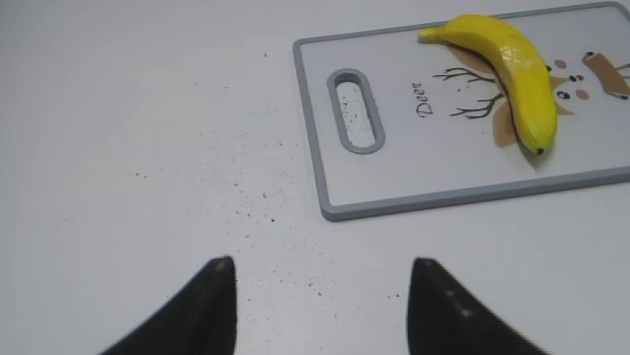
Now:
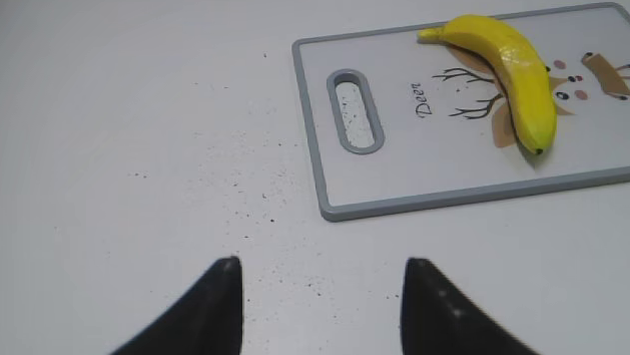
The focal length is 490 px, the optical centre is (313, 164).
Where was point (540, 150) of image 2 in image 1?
[541, 150]
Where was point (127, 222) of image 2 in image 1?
[128, 222]
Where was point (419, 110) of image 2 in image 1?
[419, 110]
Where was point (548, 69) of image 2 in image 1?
[549, 69]
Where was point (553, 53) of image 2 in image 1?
[554, 53]
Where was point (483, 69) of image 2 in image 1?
[484, 69]
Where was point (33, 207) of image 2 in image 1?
[33, 207]
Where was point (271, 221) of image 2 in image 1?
[272, 220]
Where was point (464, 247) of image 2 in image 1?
[465, 246]
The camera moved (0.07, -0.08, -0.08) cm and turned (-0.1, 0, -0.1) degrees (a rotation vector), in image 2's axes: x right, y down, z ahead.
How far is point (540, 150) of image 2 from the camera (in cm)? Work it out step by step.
Same point in image 1: (541, 150)
Lens distortion: small
With the camera's turn undone = (541, 150) rotated by (0.1, 0, 0.1) degrees = (541, 150)
Disparity in x = 541 - 540 = 1 px, too small to triangulate
Depth by eye: about 41.7 cm
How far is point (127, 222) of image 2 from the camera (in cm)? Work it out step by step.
Same point in image 1: (128, 222)
Lens distortion: small
With the camera's turn undone = (128, 222) rotated by (0.1, 0, 0.1) degrees = (128, 221)
Disparity in x = 128 - 127 = 1 px, too small to triangulate
Depth by eye: about 40.6 cm
